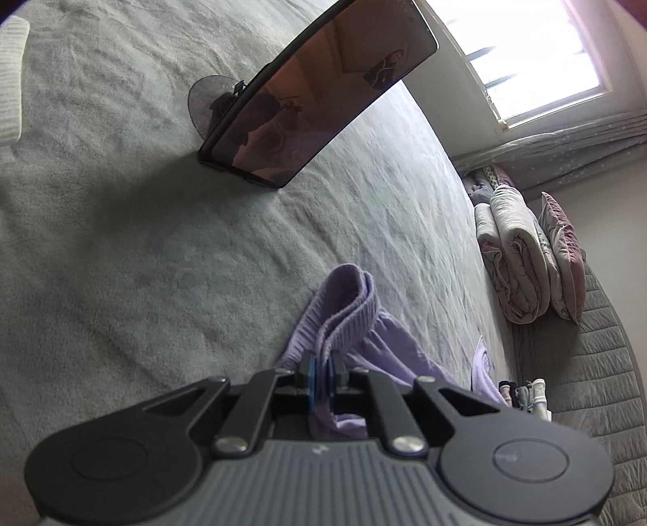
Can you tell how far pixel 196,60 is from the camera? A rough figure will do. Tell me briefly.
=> Its depth is about 7 inches.
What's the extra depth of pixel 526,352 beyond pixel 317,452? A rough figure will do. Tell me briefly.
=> Pixel 526,352 is 43 inches farther back.
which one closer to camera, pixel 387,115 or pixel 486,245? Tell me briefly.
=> Pixel 387,115 is nearer.
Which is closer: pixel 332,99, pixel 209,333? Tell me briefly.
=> Pixel 209,333, it seems.
